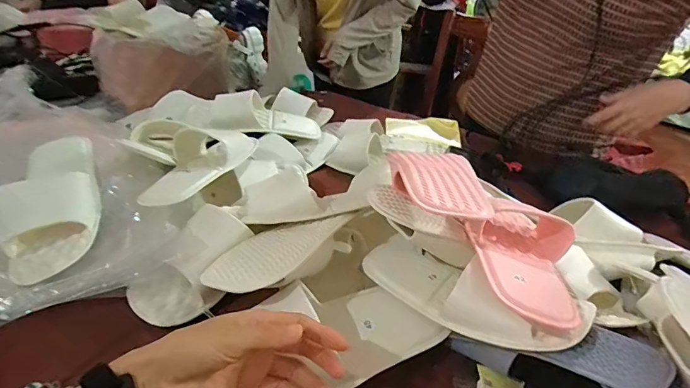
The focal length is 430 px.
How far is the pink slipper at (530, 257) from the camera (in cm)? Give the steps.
Edges: (524, 204), (525, 318)
Actual size across the view: about 12.0 cm
Size in the image = sqrt((525 - 524)^2 + (318 - 204)^2) = 114 px
Depth = focal length * actual size / size in the image = 430 * 12.0 / 114 = 45.3 cm
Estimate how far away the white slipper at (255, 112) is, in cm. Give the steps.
Edges: (208, 114), (319, 126)
Actual size across the view: about 21.2 cm
Size in the image = sqrt((319 - 208)^2 + (126 - 114)^2) = 112 px
Depth = focal length * actual size / size in the image = 430 * 21.2 / 112 = 81.4 cm
